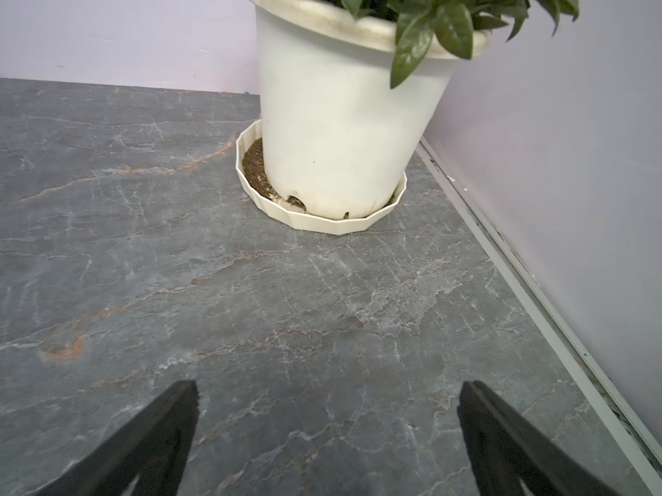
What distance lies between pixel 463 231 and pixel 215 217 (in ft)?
0.731

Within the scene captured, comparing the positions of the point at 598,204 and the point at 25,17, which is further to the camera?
the point at 25,17

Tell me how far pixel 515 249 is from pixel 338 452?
25.7 cm

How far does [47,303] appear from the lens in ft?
0.530

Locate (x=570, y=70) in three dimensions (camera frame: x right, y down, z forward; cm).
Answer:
(21.2, -14.7, 24.7)

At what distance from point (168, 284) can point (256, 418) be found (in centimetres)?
9.9

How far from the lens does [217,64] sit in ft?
1.096

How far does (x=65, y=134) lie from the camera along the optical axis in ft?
0.832

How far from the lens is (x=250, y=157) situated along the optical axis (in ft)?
0.840

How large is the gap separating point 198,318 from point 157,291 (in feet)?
0.110

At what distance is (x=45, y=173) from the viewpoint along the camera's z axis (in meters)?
0.220

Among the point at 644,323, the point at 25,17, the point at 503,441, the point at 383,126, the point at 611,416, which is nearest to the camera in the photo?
the point at 503,441

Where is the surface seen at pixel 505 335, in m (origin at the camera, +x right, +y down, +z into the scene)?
(0.126, 0.059, 0.206)

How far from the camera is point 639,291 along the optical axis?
0.212 metres

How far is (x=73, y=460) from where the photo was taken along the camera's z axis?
0.406ft

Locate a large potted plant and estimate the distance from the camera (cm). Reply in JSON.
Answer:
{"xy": [339, 128], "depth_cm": 16.2}

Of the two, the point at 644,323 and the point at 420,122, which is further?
the point at 644,323

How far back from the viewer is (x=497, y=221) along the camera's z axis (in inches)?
12.22
